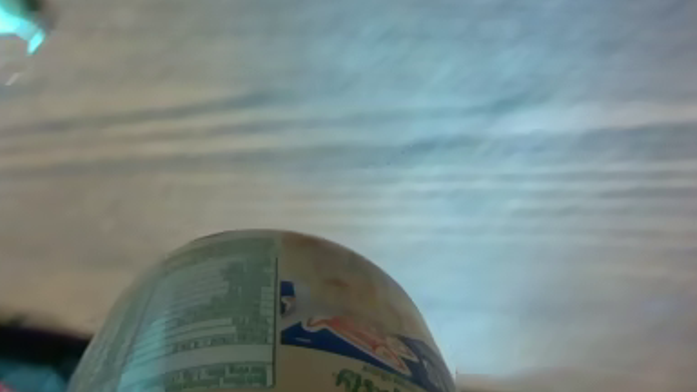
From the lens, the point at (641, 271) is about 8.6 inches away.
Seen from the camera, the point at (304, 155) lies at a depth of 8.0 inches.
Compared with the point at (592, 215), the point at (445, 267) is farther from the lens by 1.4 inches.
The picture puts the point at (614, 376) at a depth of 10.9 inches.
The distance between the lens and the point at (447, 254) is 9.1 inches.
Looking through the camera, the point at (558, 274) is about 9.0 inches away.
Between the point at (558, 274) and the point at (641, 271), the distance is 1.1 inches.
